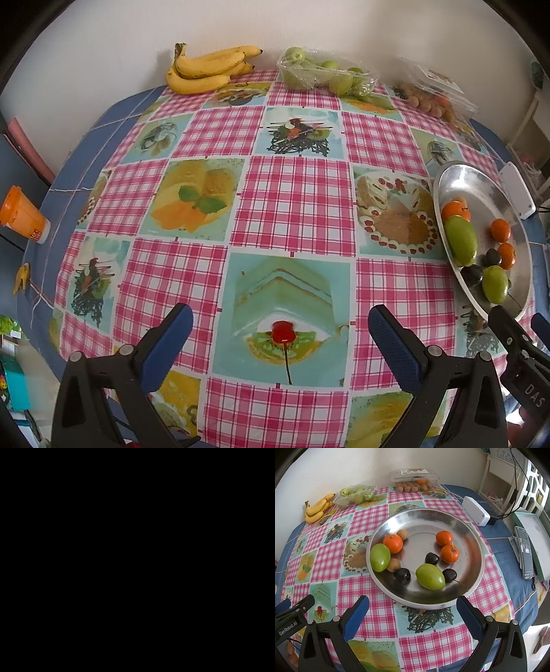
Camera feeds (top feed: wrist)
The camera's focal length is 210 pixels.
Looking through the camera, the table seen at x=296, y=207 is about 0.218 metres away.
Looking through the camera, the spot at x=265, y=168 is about 0.241 metres away.
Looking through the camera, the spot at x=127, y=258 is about 0.201 metres away.
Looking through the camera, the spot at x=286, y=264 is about 0.193 metres away.
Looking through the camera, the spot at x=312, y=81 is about 0.289 metres away.
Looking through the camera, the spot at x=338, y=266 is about 0.190 metres away.
